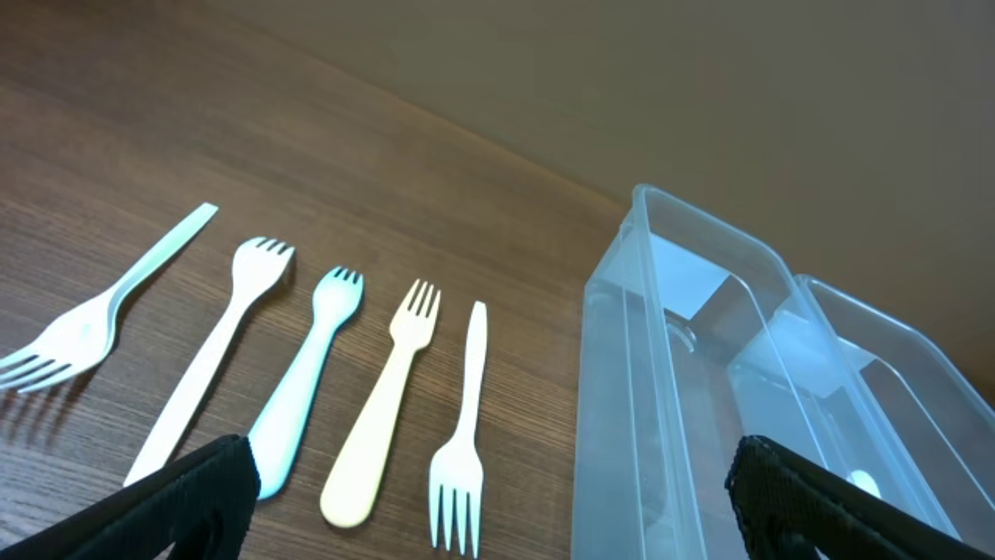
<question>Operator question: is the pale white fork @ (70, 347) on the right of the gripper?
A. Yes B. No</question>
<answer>B.</answer>
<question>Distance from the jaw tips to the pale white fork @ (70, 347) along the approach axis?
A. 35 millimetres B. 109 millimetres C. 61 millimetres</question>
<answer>B.</answer>
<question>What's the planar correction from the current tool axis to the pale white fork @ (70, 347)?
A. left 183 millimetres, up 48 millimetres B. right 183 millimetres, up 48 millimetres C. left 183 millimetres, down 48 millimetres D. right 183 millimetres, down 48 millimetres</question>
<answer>C.</answer>
